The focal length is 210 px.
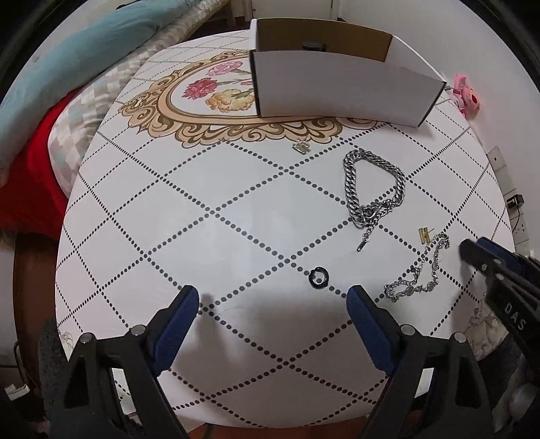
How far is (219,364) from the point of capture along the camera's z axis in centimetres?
11.0

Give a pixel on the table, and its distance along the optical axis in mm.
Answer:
[203,220], 140 mm

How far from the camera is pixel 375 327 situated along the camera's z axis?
68 mm

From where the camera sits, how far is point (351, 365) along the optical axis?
10.6cm

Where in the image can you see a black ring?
(318, 277)

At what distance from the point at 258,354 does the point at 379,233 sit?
0.114m

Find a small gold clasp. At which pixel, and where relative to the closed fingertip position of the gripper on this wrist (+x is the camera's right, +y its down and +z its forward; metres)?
[424,235], offset (0.119, -0.030, -0.001)

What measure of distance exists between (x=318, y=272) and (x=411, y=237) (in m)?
0.079

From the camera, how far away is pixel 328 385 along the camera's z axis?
0.103m

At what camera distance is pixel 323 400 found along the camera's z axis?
9.9cm

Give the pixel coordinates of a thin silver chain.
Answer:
(416, 272)

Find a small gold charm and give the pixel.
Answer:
(301, 146)

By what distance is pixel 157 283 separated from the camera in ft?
0.416

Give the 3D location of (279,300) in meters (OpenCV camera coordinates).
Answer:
(0.005, 0.044, 0.122)

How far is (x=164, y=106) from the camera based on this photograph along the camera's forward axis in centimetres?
18.5

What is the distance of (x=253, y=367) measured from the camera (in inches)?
4.29

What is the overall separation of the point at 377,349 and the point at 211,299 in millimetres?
100

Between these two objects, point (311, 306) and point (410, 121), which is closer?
point (311, 306)

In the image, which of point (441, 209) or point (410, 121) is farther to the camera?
point (410, 121)

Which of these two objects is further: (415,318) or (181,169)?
(181,169)

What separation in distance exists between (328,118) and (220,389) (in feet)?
0.763

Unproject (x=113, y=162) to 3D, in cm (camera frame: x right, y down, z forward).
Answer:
(-16.9, -7.1, 16.4)

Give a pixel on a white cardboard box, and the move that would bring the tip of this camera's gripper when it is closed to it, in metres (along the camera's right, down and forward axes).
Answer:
[338, 91], offset (0.055, -0.148, 0.007)
